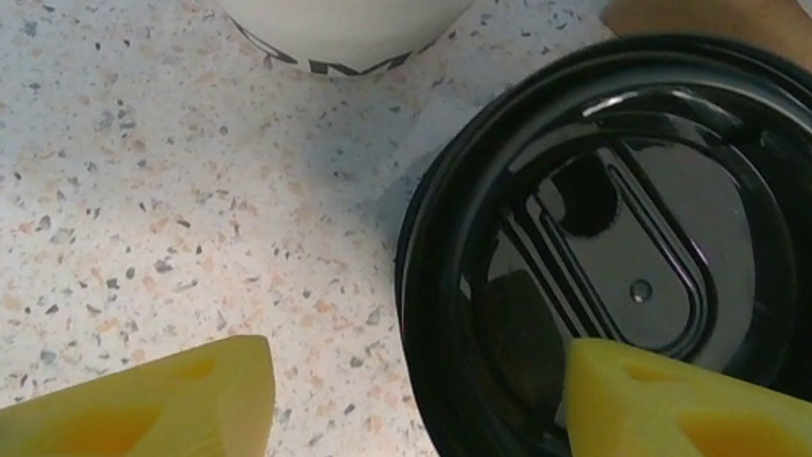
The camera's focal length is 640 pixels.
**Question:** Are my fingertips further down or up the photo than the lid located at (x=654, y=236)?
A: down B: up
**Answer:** A

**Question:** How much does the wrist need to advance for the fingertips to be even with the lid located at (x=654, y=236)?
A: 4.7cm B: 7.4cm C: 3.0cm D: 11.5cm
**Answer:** C

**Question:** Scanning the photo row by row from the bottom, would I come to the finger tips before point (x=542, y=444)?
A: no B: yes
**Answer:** A

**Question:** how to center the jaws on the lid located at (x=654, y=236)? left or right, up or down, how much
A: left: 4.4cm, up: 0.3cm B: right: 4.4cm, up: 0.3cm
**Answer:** B

